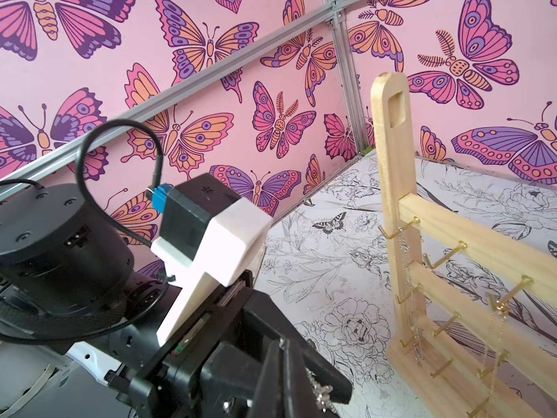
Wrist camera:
Q1. At what distance from the camera does the pale wooden jewelry display stand at (477, 231) appear (centimetres)?
A1. 18.3

Q2. At what distance from the camera does pixel (461, 1) appear (centimetres)?
A2. 47.6

Q3. At what distance from the camera does pixel (539, 32) appear (centimetres)?
A3. 41.4

Q4. At what distance from the camera does pixel (526, 174) appear (centimetres)?
A4. 53.3

Q5. At what distance from the camera does pixel (277, 67) appear (centimetres)?
A5. 68.5

Q6. At what distance from the camera does pixel (272, 29) appear (centimetres)?
A6. 64.9

